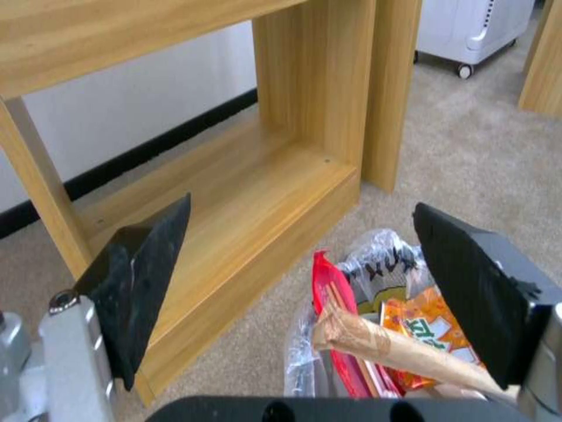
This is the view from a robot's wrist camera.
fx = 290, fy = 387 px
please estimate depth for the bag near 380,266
~29.5 centimetres
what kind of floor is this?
beige carpet
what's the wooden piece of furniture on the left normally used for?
it's normally used for storing or displaying things on its shelves.
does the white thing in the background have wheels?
yes, it does
